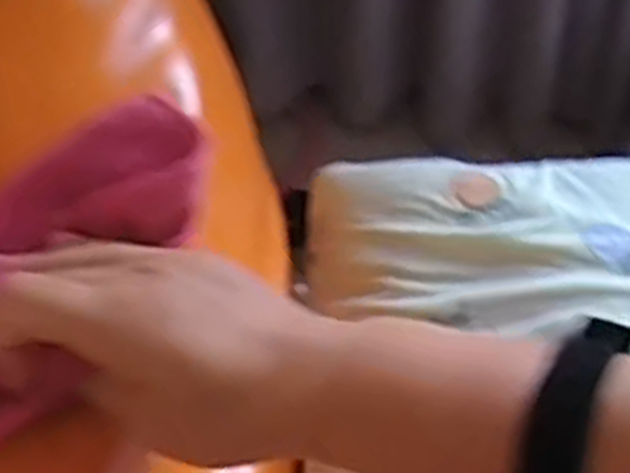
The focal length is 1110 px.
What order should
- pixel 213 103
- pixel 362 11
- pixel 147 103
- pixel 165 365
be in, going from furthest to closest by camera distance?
pixel 362 11 → pixel 213 103 → pixel 147 103 → pixel 165 365

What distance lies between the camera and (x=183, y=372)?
1.224ft

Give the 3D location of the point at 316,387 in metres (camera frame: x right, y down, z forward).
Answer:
(0.001, 0.050, 0.368)

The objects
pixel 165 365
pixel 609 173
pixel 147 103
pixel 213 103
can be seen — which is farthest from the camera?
pixel 609 173

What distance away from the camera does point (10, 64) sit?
484 millimetres

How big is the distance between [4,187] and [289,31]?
137.7 centimetres

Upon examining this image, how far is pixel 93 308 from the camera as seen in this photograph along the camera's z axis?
37.7 centimetres

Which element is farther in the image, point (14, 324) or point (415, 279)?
point (415, 279)

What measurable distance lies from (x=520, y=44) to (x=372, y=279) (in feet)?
3.966

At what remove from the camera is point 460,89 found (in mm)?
1830

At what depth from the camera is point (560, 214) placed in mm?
655

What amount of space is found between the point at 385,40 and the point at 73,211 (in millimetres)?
1364

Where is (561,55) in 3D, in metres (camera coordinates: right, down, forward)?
(0.393, -0.289, 1.769)

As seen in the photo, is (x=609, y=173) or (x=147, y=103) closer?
(x=147, y=103)

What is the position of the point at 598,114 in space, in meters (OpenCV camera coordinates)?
(0.472, -0.203, 1.849)

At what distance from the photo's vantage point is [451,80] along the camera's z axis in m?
1.818

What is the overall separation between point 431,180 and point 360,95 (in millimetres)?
1196

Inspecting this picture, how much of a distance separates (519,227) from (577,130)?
4.171 feet

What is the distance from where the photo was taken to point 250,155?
0.617 meters

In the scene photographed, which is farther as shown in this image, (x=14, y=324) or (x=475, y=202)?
(x=475, y=202)

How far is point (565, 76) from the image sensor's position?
1799 mm

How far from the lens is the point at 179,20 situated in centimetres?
57.8

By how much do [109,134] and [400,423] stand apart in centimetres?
17.9
